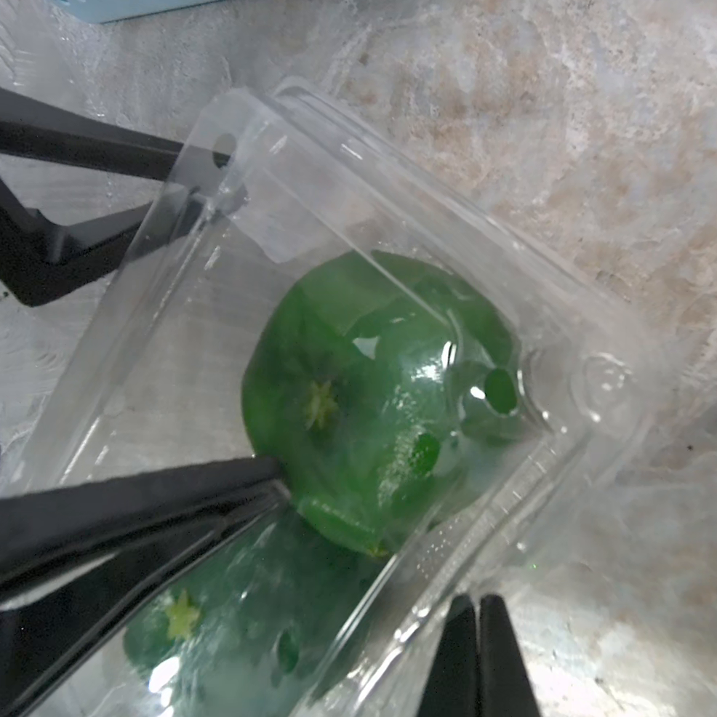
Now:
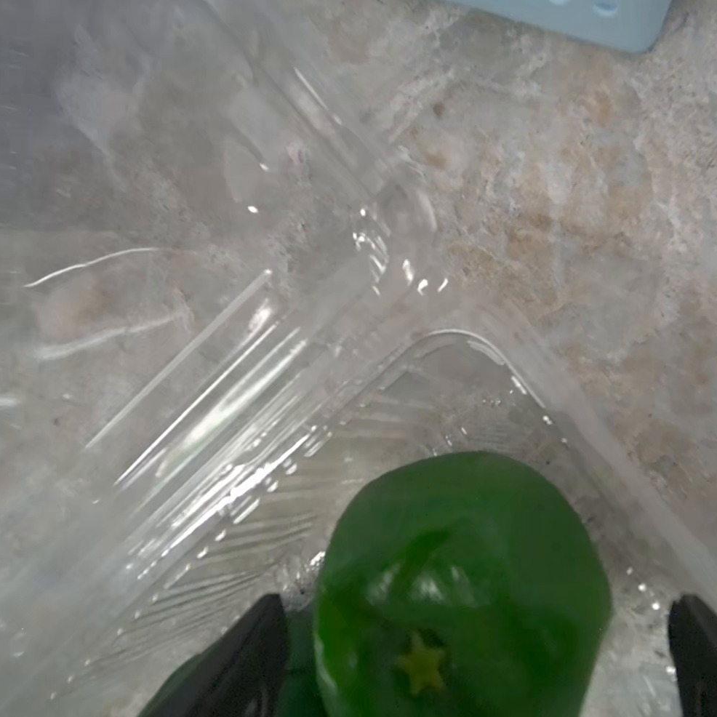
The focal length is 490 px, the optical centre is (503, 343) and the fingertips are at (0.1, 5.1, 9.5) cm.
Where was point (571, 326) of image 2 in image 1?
[497, 188]
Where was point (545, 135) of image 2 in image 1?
[448, 42]
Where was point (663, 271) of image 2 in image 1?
[568, 110]
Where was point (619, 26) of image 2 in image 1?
out of view
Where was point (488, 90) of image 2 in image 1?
[398, 27]
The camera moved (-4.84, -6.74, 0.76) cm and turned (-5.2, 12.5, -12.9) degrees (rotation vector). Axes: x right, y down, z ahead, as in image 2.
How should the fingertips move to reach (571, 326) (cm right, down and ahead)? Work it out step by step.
In image 1: (497, 188)
Lens distortion: small
Corrected for the turn = (497, 188) rotated by (5.2, -12.5, 12.9) degrees = (429, 125)
Parallax in y = 125 − 326 = -201 px
Pixels from centre = 125 − 343 = -218 px
Depth = (focal length × move down − pixels from centre × move ahead) ÷ parallax = (490 × (-6.74) − (-218) × 0.76) ÷ (-201) = (-3302.6 − (-165.68)) ÷ (-201) = -3136.92 ÷ (-201) = 15.6 cm
Right of the camera = (x − centre x) × depth ÷ focal length = (571 − 503) × 15.6 ÷ 490 = 2.2 cm
Down from the camera = (y − centre y) × depth ÷ focal length = (326 − 343) × 15.6 ÷ 490 = -0.5 cm
From the fingertips = (right, down, depth) − fingertips = (2.2, -0.5, 15.6) − (0.1, 5.1, 9.5) = (2.1, -5.6, 6.1) cm
Between the fingers? no
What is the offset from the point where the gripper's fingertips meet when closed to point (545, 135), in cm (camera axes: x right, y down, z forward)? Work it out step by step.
In image 1: (448, 42)
Lens distortion: small
Corrected for the turn = (448, 42) rotated by (5.2, -12.5, 12.9) degrees = (412, -53)
Parallax in y = -53 − 135 = -188 px
Pixels from centre = -53 − 343 = -396 px
Depth = (focal length × move down − pixels from centre × move ahead) ÷ parallax = (490 × (-6.74) − (-396) × 0.76) ÷ (-188) = (-3302.6 − (-300.96)) ÷ (-188) = -3001.64 ÷ (-188) = 16.0 cm
Right of the camera ≈ 1.4 cm
Down from the camera ≈ -6.3 cm
From the fingertips = (right, down, depth) − fingertips = (1.4, -6.3, 16.0) − (0.1, 5.1, 9.5) = (1.3, -11.4, 6.5) cm
Between the fingers? no
